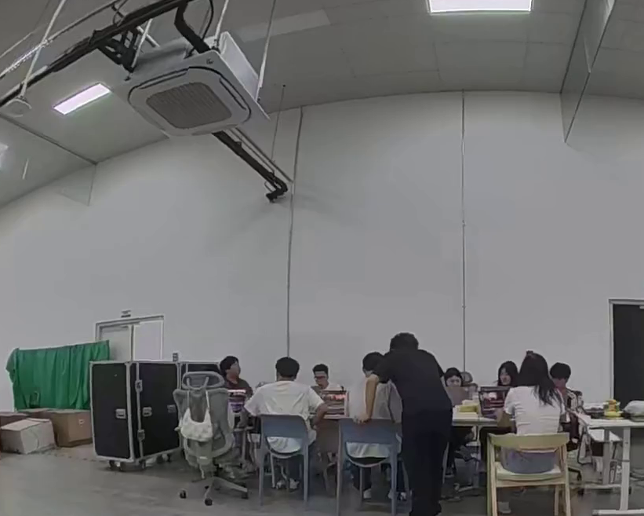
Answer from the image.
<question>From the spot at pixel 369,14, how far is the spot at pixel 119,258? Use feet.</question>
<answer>19 ft.</answer>
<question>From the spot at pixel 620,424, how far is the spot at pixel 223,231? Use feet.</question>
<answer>21 ft.</answer>
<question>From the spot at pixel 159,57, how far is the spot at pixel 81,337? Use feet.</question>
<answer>21 ft.</answer>
